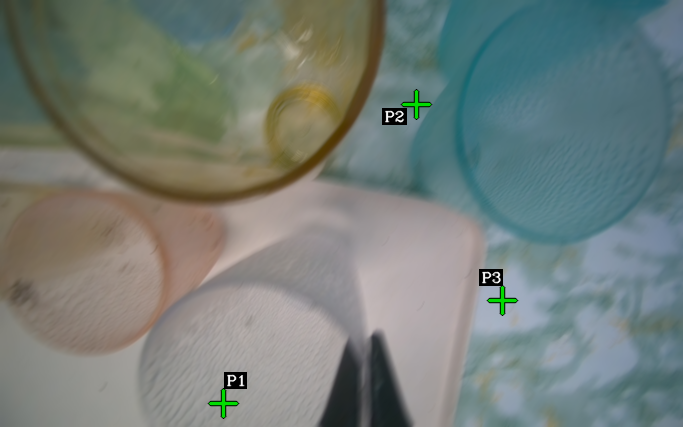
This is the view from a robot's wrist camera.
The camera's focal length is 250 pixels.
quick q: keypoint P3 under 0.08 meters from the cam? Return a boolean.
False

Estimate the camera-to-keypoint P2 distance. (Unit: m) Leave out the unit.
0.188

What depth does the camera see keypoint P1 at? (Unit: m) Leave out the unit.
0.107

